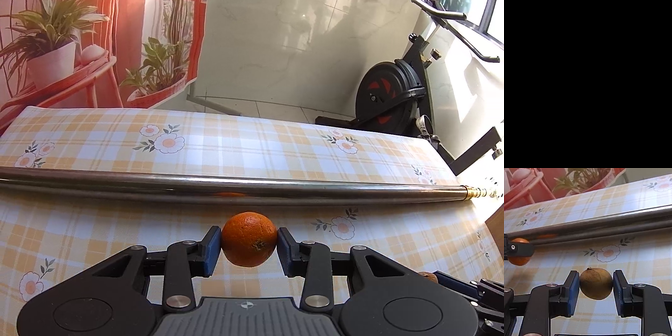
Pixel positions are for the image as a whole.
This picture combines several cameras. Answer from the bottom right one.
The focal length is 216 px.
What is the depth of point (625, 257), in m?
0.251
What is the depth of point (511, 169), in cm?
78.0
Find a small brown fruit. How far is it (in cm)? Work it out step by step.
Pixel: (596, 283)
Edges: (596, 267), (596, 300)
Size in pixels = 300 − 267 = 33 px
True size ≈ 2.1 cm
Distance from the camera = focal length × true size ÷ size in pixels = 216 × 2.1 ÷ 33 = 13.7 cm
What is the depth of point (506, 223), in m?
0.485
